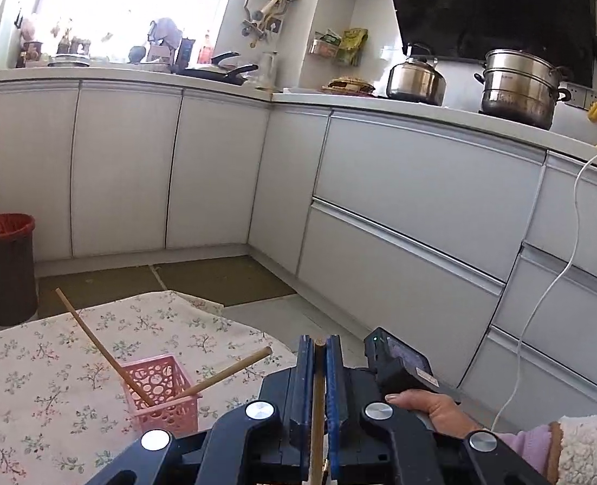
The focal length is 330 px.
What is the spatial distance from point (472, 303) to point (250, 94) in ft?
3.709

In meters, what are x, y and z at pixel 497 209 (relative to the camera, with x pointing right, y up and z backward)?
(0.461, 0.083, -0.681)

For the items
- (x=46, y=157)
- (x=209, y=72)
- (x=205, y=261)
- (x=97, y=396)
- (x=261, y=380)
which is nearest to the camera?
(x=97, y=396)

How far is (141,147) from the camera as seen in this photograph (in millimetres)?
1103

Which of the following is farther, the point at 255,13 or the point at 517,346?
the point at 255,13

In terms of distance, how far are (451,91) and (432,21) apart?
346 mm

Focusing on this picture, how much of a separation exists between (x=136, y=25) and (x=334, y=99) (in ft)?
4.111

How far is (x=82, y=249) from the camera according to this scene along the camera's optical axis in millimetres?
1088

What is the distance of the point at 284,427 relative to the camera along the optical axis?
0.071 metres

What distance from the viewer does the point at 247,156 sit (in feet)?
4.575

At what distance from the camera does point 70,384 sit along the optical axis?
0.365 metres

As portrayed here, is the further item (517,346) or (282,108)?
(282,108)

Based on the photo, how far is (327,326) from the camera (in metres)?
1.155

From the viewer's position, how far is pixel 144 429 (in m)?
0.274

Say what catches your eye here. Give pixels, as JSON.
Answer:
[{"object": "table", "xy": [24, 425]}]

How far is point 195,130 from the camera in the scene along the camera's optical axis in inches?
47.67

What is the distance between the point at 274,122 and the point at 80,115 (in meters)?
0.788

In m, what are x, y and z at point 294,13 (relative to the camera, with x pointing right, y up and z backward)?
(-0.050, 1.364, -1.647)
